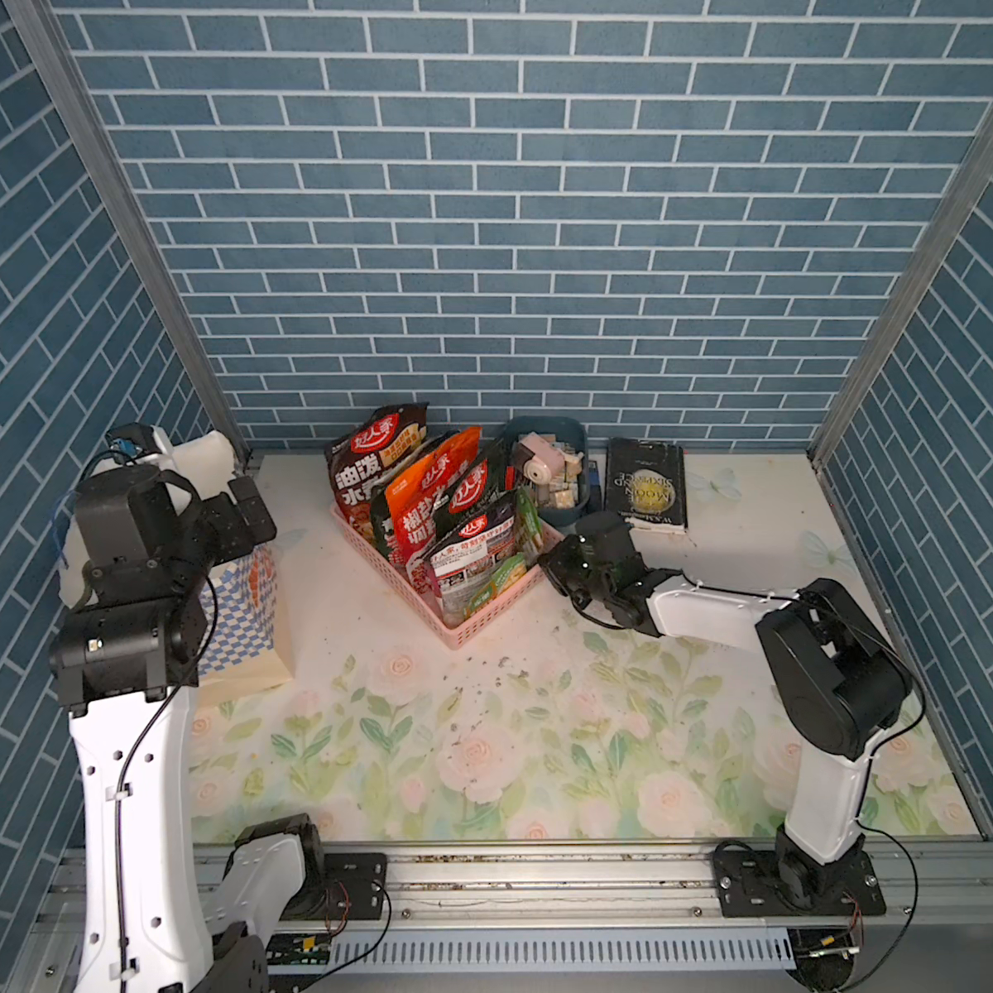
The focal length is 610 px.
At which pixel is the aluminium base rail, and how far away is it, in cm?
(936, 916), 113.3 cm
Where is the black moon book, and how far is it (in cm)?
(645, 479), 117.1 cm
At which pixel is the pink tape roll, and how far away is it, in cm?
(546, 463), 111.3 cm
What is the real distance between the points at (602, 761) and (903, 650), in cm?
56.8
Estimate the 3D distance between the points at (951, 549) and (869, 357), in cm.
36.9
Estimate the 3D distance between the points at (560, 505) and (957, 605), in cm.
62.6
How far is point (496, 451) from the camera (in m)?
0.893
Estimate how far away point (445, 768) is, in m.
0.848
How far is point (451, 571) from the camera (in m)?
0.884
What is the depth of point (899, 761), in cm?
85.9
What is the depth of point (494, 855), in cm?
78.6
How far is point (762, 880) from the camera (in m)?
0.753
